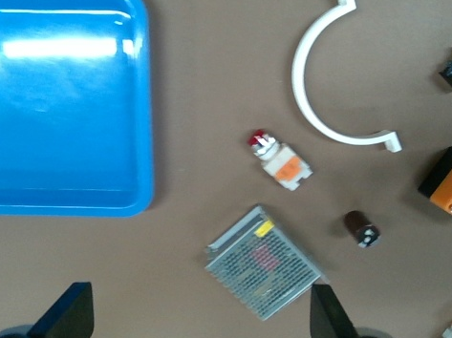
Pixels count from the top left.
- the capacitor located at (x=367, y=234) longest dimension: 5.1 cm.
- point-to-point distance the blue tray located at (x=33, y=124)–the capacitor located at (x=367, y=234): 42.5 cm.
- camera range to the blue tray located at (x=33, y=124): 45.1 cm.
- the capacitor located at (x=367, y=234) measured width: 2.8 cm.
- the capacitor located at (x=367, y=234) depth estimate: 44.0 cm.
